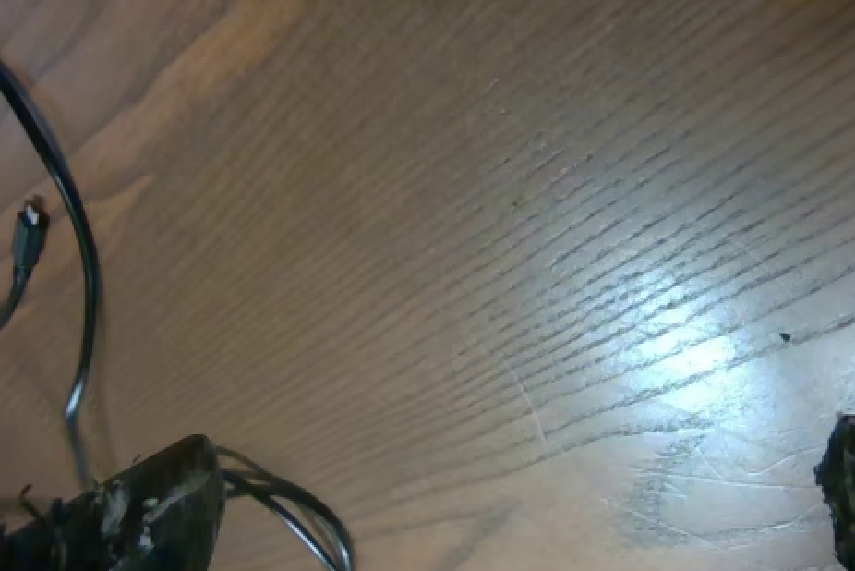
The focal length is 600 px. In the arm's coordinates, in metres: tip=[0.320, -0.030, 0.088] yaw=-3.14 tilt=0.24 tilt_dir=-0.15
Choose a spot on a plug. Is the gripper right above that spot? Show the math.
Plug: pixel (28, 218)
Going straight down, the gripper lands at: (585, 262)
Error right in the picture ~ -0.220 m
Error up in the picture ~ -0.004 m
Picture right, in the arm's axes = (cos(yaw), sin(yaw)) = (cos(-3.14), sin(-3.14)) = (-1.000, -0.002)
Picture up, in the arm's axes = (-sin(yaw), cos(yaw)) = (0.002, -1.000)
Move = error right * picture right + error up * picture up = -0.220 * (-1.000, -0.002) + (-0.004) * (0.002, -1.000) = (0.220, 0.004) m
Target = tip + move = (0.320, -0.030) + (0.220, 0.004) = (0.540, -0.026) m
Distance to move = sqrt(0.220**2 + 0.004**2) = 0.220 m
Lined up (within 0.02 m)? 0.220 >= 0.02, so no
